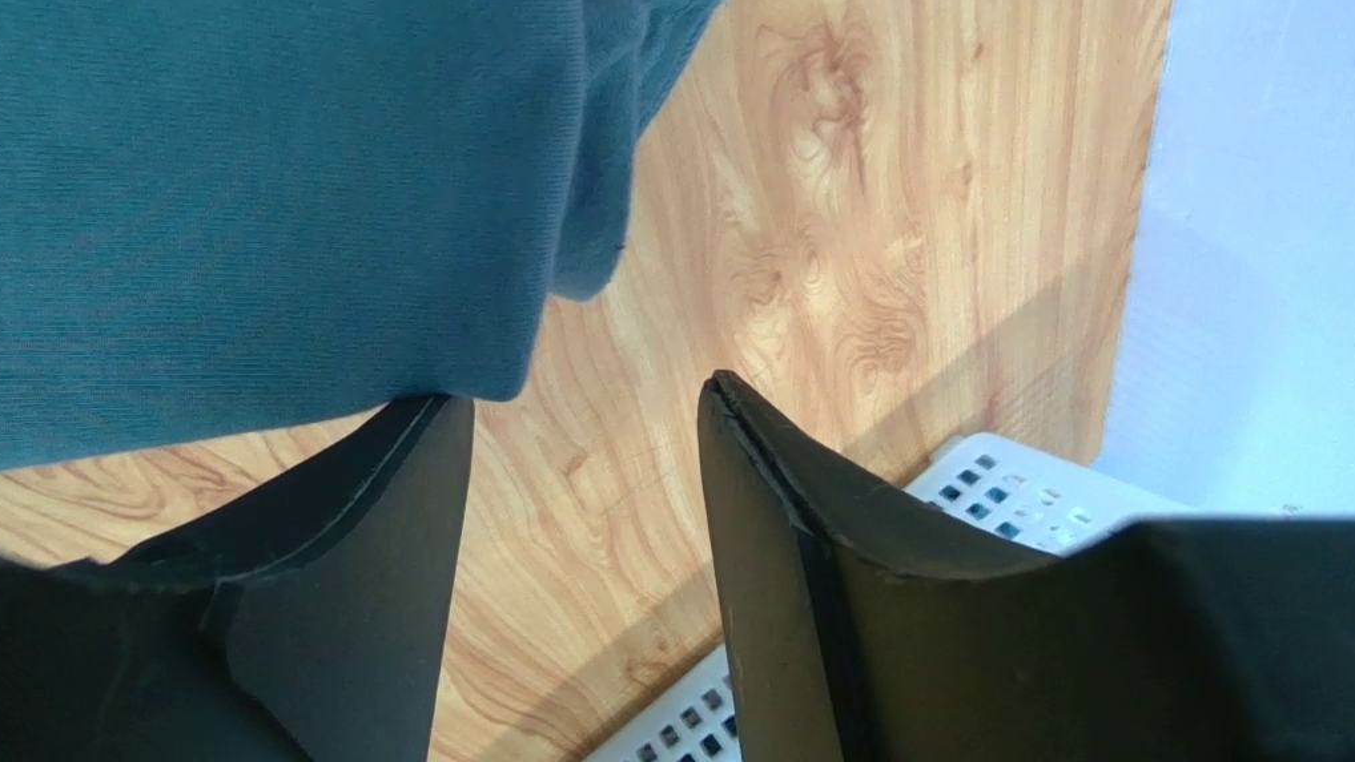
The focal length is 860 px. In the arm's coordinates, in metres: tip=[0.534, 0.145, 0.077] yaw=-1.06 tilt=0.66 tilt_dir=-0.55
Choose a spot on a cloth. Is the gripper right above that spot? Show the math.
Cloth: at (216, 68)
Spot straight below the gripper: (447, 249)
Offset right in the picture ≈ -0.040 m
Offset up in the picture ≈ 0.052 m
Picture right, in the arm's axes = (cos(yaw), sin(yaw)) = (cos(-1.06), sin(-1.06)) = (0.489, -0.872)
Picture up, in the arm's axes = (-sin(yaw), cos(yaw)) = (0.872, 0.489)
Move = offset right × picture right + offset up × picture up = -0.040 × (0.489, -0.872) + 0.052 × (0.872, 0.489) = (0.026, 0.060) m
Target = tip + move = (0.534, 0.145) + (0.026, 0.060) = (0.560, 0.205) m
Length of the move = √(0.026² + 0.060²) = 0.065 m
Lined up (within 0.02 m)? 0.065 ≥ 0.02, so no
